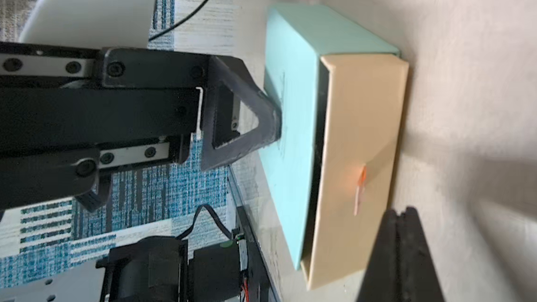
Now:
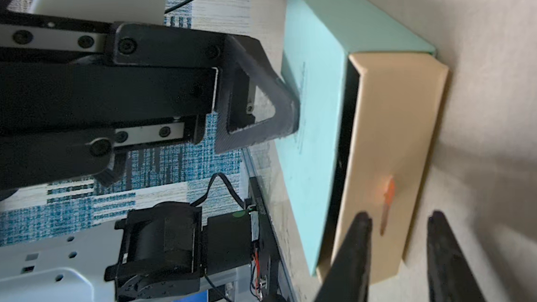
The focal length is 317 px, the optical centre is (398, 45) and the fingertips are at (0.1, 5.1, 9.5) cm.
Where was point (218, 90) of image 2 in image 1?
[203, 108]
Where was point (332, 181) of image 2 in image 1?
[311, 174]
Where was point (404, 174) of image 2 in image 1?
[375, 162]
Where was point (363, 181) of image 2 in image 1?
[338, 170]
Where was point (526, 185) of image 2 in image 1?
[475, 155]
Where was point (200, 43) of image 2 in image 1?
[185, 64]
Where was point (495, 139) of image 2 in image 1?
[449, 120]
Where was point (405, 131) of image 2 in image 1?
[375, 124]
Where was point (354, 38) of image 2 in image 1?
[326, 43]
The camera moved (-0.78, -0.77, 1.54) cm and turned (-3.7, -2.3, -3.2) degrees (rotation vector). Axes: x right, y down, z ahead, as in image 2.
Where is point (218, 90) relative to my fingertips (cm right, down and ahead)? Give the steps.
Same point in image 1: (203, 108)
Lens distortion: small, but non-square pixels can throw off triangulation
Depth by eye ≈ 20.0 cm
Right of the camera ≈ -11.3 cm
Down from the camera ≈ 2.7 cm
Offset = (right, down, depth) − fingertips = (-11.3, 2.7, 20.0) − (0.1, 5.1, 9.5) = (-11.4, -2.4, 10.5) cm
Between the fingers? no
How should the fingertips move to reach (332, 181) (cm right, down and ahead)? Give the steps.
Same point in image 1: (311, 174)
Lens distortion: small
Without the rotation = (311, 174) rotated by (3.7, 2.3, 3.2) degrees = (320, 145)
Parallax in y = 145 − 181 = -36 px
Pixels from centre = 145 − 45 = 100 px
Depth = (focal length × move down − pixels from centre × move ahead) ÷ parallax = (317 × (-0.77) − 100 × 1.54) ÷ (-36) = (-244.09 − 154) ÷ (-36) = -398.09 ÷ (-36) = 11.1 cm
Right of the camera ≈ -2.3 cm
Down from the camera ≈ 4.5 cm
Offset = (right, down, depth) − fingertips = (-2.3, 4.5, 11.1) − (0.1, 5.1, 9.5) = (-2.4, -0.6, 1.6) cm
Between the fingers? no
